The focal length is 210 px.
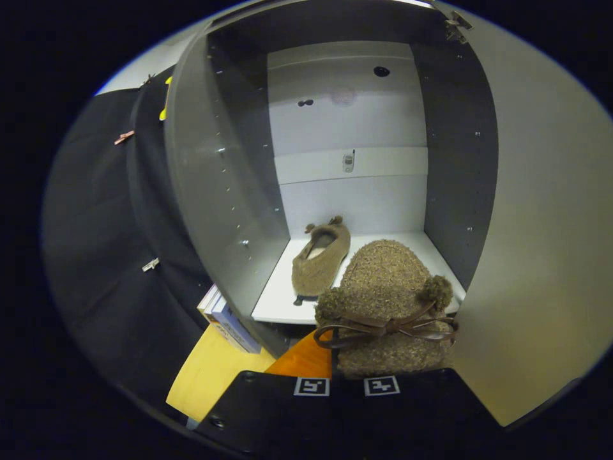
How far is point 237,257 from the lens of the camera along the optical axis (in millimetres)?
285

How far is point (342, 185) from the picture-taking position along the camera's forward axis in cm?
44.1

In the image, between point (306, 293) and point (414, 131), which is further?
point (414, 131)

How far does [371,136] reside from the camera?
0.38 meters

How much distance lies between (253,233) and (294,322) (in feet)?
0.56

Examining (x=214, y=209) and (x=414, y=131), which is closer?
(x=214, y=209)

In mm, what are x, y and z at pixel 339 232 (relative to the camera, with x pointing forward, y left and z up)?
(373, -59, -5)

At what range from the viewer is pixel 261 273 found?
346mm

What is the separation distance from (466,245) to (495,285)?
0.11m

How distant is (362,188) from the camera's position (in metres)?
0.44

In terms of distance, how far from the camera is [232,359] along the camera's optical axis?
1.625 feet

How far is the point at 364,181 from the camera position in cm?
42.8

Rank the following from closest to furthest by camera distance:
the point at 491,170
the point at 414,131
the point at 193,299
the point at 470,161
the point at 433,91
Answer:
the point at 491,170 → the point at 470,161 → the point at 433,91 → the point at 414,131 → the point at 193,299

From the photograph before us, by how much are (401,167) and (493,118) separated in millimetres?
273

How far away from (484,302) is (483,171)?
0.602 ft

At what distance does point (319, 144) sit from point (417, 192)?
0.25m

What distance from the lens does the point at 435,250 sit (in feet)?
1.18

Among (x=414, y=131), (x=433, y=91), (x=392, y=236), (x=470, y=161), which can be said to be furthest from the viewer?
(x=392, y=236)

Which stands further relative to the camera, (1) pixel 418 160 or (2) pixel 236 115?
(1) pixel 418 160

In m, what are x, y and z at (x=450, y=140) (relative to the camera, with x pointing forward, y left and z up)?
(0.249, -0.221, 0.173)

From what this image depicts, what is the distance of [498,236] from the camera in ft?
0.47

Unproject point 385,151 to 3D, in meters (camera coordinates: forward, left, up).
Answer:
(0.385, -0.156, 0.192)

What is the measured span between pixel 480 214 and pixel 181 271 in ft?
3.30
